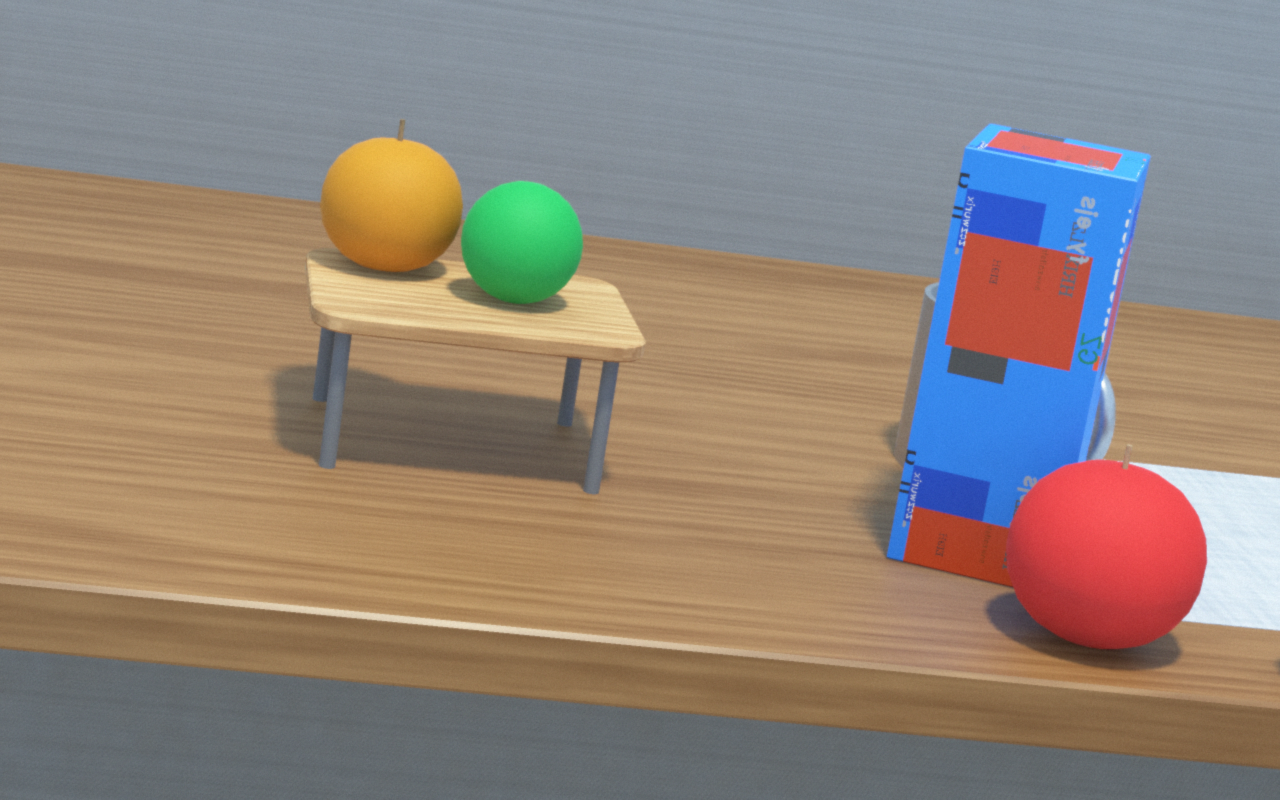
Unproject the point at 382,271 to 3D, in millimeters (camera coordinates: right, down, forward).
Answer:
(-122, -61, 1207)

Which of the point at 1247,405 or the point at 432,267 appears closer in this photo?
the point at 432,267

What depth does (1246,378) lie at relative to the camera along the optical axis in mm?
1583

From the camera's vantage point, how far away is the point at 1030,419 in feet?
3.65

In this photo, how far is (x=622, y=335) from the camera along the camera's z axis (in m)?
1.16

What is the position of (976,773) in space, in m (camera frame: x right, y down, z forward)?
(0.243, 0.270, 1.838)

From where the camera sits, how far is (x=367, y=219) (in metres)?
1.17

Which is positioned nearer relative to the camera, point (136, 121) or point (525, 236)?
point (525, 236)

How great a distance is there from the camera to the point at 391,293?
1.17 meters

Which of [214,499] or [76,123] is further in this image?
[76,123]

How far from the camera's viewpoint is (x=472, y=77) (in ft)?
5.40

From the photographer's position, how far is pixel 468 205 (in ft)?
5.48

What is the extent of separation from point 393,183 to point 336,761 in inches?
27.81

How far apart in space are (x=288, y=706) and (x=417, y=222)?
2.194 ft

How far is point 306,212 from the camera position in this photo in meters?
1.62

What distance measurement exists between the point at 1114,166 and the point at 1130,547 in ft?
0.57

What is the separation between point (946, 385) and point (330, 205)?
0.980 ft
